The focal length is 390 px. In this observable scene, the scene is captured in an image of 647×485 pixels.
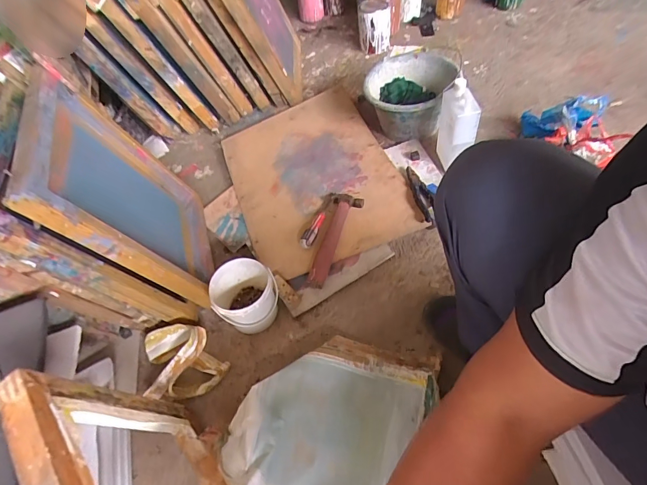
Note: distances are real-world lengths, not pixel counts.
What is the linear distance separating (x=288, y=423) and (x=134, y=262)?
0.395 metres

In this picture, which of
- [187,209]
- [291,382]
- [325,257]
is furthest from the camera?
[187,209]

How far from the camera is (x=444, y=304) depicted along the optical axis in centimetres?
76.9

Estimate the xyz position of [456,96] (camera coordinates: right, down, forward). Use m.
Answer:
(0.293, -0.322, 0.865)

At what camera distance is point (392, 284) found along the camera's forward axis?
85.5cm

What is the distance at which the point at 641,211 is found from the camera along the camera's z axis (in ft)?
0.746

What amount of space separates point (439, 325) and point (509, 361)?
450 millimetres

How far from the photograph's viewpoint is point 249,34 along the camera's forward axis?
1.015 meters

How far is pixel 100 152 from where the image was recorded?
0.784m

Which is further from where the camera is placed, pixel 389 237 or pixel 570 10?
pixel 570 10

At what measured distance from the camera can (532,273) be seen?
343 millimetres

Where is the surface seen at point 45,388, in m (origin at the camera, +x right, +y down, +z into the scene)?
(-0.331, 0.174, 0.466)

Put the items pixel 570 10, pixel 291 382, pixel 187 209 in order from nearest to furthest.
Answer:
1. pixel 291 382
2. pixel 187 209
3. pixel 570 10

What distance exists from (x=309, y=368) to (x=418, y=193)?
1.628 ft

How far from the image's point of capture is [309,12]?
1.442 metres

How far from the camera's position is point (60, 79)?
694 mm

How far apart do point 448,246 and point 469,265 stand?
32 mm

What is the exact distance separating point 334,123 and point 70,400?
89.1cm

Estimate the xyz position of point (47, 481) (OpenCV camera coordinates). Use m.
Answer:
(-0.269, 0.233, 0.381)

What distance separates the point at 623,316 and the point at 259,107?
1111 millimetres

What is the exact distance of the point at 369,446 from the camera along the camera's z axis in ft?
2.253

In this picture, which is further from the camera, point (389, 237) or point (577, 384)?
point (389, 237)
